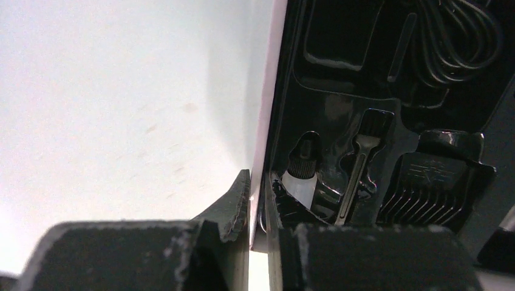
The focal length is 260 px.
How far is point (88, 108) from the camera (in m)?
0.203
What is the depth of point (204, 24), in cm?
17.0
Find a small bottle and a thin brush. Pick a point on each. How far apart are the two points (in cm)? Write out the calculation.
Small bottle: at (299, 177), depth ≈ 14.3 cm
Thin brush: at (376, 120), depth ≈ 12.9 cm
Offset in the image plane ≈ 4.7 cm
Depth offset = 14.3 - 12.9 = 1.4 cm
Straight-line distance = √(offset in the image plane² + depth offset²) = √(4.7² + 1.4²) = 4.9 cm
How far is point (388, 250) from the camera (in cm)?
3.2
